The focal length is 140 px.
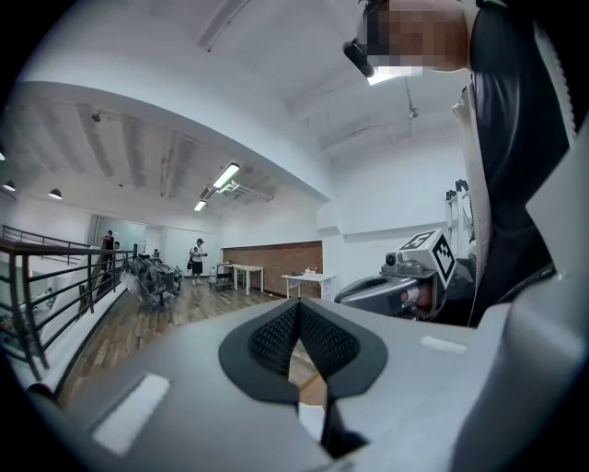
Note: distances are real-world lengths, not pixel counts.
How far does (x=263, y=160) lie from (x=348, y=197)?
5.560ft

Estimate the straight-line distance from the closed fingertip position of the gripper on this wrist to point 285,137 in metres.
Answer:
2.102

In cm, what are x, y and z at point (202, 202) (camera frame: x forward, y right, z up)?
(413.6, -316.0, 98.8)

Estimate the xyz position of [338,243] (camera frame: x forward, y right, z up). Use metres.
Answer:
(2.501, 0.781, -0.229)

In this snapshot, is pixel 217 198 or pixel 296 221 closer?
pixel 296 221

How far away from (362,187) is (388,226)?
838 millimetres

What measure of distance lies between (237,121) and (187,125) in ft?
1.686

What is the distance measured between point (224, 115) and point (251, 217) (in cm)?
371.0

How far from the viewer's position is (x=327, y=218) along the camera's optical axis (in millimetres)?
2513

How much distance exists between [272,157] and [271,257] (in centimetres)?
290.9

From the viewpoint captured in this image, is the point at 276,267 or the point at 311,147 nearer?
the point at 311,147

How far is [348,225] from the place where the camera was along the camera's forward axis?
2.418m

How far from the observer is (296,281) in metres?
2.850

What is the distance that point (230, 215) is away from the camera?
5648 mm

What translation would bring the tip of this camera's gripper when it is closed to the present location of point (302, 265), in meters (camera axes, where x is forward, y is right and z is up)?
(3.083, 0.137, -0.736)

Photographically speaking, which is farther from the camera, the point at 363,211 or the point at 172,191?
the point at 172,191

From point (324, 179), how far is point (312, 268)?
6.159 feet

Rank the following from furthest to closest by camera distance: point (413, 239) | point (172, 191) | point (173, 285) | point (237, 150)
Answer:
point (172, 191) > point (173, 285) > point (237, 150) > point (413, 239)

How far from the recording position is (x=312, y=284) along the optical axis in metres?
2.937

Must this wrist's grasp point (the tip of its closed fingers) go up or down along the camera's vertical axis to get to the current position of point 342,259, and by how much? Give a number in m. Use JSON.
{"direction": "down", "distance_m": 0.456}

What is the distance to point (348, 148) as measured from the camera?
2452 mm

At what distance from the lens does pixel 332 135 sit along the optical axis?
90.64 inches

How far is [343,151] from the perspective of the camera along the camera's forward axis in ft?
8.353

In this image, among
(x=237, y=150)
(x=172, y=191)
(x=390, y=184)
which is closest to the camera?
(x=237, y=150)

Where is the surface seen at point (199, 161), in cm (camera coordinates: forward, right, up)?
(289.8, -247.4, 178.1)

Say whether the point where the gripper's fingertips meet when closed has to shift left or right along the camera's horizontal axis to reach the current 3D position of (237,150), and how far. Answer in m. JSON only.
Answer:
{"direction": "left", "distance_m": 0.603}

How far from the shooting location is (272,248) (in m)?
3.894
